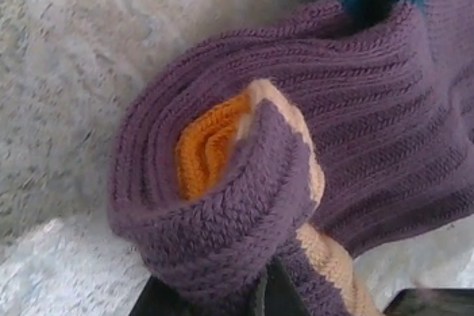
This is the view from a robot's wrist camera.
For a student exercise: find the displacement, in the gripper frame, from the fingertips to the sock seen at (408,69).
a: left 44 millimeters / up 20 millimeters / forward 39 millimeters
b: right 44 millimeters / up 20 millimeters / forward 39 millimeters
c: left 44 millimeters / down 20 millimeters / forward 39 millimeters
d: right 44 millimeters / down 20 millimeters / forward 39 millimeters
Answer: b: right 44 millimeters / up 20 millimeters / forward 39 millimeters
